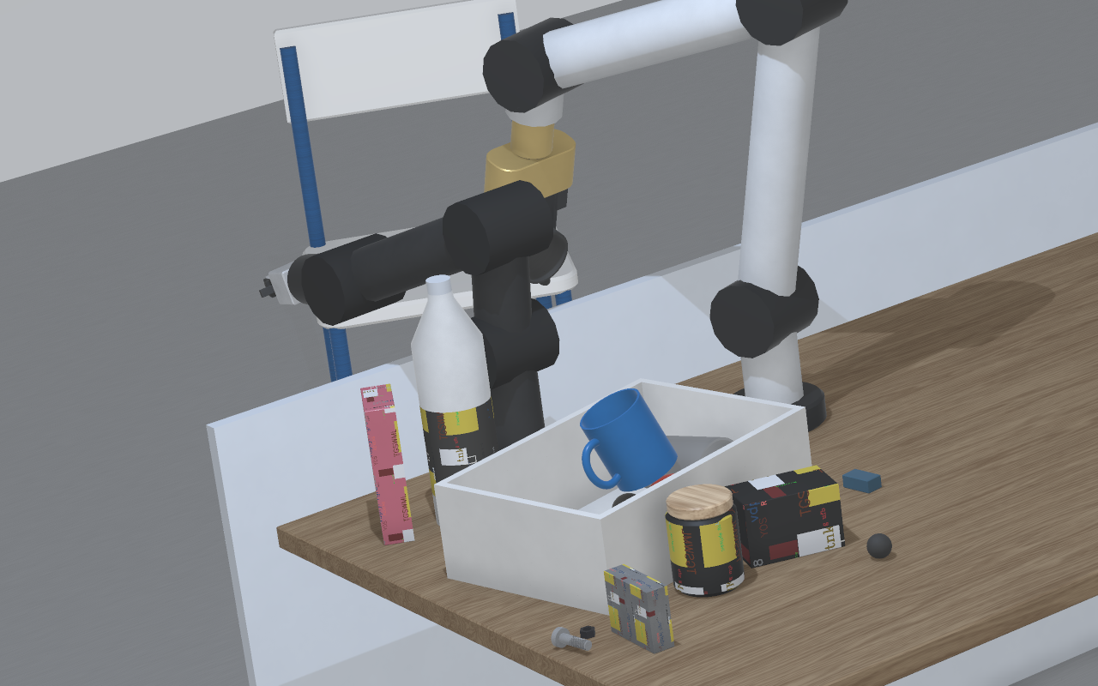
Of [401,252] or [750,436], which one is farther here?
[401,252]

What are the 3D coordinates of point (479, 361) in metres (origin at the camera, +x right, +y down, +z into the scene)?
(-0.084, 0.022, 4.571)

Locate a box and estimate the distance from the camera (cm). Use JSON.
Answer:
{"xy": [639, 608], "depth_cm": 419.9}

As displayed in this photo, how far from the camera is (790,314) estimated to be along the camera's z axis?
4.75 meters

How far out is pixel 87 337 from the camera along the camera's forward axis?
7.78 meters

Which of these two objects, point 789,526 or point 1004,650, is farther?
point 1004,650

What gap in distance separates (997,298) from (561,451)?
2.832 ft

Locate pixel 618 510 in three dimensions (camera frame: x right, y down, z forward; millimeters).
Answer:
(79, 191, 4298)

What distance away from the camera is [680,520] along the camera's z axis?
169.64 inches

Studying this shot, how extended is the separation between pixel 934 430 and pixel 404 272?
0.69 metres

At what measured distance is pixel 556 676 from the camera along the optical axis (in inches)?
166.50

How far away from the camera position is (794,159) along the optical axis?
4661 mm

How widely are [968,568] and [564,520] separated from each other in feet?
1.53

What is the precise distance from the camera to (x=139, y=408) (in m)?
7.32

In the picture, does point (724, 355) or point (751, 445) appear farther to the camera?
point (724, 355)

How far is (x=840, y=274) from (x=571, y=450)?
812mm

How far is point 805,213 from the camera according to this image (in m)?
7.96

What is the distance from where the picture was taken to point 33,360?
302.46 inches
